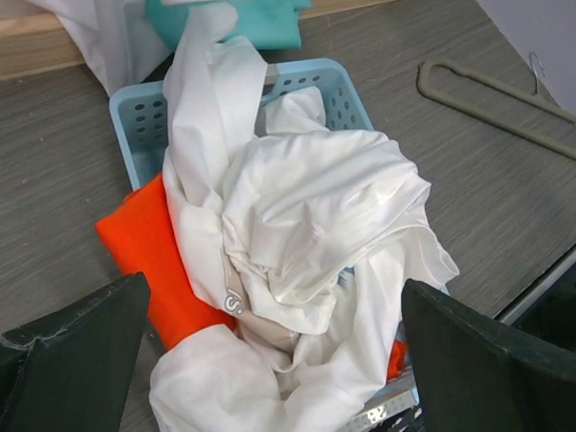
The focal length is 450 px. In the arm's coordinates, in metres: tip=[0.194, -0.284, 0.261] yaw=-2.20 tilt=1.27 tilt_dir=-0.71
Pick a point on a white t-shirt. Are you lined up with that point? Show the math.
White t-shirt: pixel (304, 221)
Going straight down, the gripper lands at: (214, 344)
Gap right in the image ≈ 0.045 m
Gap up in the image ≈ 0.070 m
Image right, in the arm's axes = (cos(yaw), sin(yaw)) = (cos(-2.20), sin(-2.20)) = (-0.589, -0.808)
Image up, in the arm's axes = (-sin(yaw), cos(yaw)) = (0.808, -0.589)
Move = gap right × image right + gap up × image up = 0.045 × (-0.589, -0.808) + 0.070 × (0.808, -0.589) = (0.030, -0.078) m
Target = tip + move = (0.194, -0.284) + (0.030, -0.078) = (0.224, -0.362) m
Length of the move = √(0.030² + (-0.078)²) = 0.084 m
Lined up (within 0.02 m)? 0.084 ≥ 0.02, so no
